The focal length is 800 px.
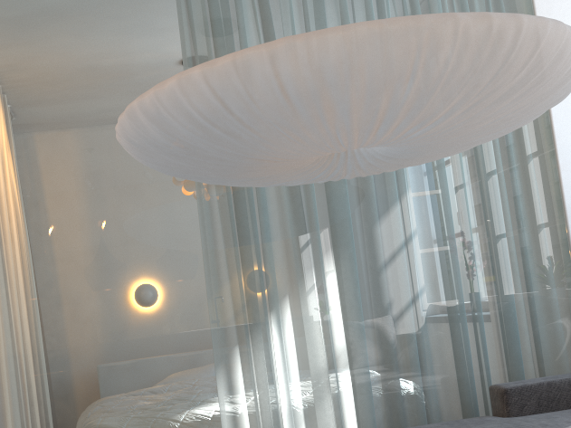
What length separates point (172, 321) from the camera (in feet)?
11.7

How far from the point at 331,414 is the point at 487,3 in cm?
214

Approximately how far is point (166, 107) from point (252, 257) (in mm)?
1629

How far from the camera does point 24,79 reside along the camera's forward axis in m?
3.60

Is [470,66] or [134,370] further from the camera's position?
[134,370]

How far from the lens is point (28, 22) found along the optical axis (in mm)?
3643

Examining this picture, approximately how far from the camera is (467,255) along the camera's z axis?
153 inches

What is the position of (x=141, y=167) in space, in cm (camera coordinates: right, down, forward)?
(-66, -21, 365)

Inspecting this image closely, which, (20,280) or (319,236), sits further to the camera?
(319,236)

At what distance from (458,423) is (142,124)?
6.31 feet

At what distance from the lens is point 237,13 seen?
3.84 m

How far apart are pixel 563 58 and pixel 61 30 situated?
2326mm

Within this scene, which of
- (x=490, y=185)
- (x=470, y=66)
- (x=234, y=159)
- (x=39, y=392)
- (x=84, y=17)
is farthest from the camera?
(x=490, y=185)

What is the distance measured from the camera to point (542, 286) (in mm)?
3934

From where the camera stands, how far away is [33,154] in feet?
11.7

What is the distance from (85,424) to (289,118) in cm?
199

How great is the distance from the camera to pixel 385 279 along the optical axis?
379 centimetres

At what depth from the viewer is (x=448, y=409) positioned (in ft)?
12.3

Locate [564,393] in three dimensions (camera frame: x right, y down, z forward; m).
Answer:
(1.20, 0.77, 3.49)

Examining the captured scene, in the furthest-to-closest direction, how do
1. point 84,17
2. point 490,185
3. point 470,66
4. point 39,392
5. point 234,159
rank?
point 490,185 → point 84,17 → point 39,392 → point 234,159 → point 470,66

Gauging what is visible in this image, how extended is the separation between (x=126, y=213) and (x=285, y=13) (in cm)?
122

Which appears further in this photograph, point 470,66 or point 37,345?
point 37,345

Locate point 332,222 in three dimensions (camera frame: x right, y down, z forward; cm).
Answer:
(22, 4, 378)
